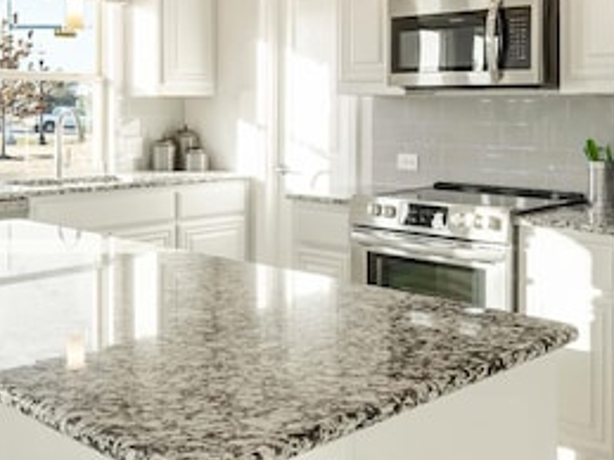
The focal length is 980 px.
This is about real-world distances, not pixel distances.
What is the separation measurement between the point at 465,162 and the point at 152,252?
2.22 m

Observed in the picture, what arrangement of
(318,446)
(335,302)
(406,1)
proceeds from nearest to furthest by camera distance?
1. (318,446)
2. (335,302)
3. (406,1)

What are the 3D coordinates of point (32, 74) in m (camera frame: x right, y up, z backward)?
(-1.51, 0.86, -5.40)

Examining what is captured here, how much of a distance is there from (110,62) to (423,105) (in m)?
2.02

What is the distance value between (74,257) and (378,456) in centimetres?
136

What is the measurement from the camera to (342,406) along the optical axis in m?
1.37

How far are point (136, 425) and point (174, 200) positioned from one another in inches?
156

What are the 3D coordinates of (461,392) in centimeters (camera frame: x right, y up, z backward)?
(26, -27, -165)

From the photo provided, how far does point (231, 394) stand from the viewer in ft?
4.75

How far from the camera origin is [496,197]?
392 cm

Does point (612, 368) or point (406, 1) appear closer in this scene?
point (612, 368)

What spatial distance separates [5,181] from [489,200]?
2.69 m

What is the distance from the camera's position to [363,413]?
136 cm

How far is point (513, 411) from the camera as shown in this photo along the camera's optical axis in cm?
176

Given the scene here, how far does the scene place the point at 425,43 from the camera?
159 inches

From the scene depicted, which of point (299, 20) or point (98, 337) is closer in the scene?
point (98, 337)

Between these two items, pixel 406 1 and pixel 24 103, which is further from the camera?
pixel 24 103

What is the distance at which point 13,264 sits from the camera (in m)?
2.51

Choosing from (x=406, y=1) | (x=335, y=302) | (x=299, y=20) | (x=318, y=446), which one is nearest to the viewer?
(x=318, y=446)

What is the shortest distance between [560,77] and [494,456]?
237 centimetres

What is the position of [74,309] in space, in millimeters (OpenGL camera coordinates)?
(-465, -157, -2004)

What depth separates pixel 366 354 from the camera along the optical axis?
1.65 m

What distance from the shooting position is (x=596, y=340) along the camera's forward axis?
344 cm
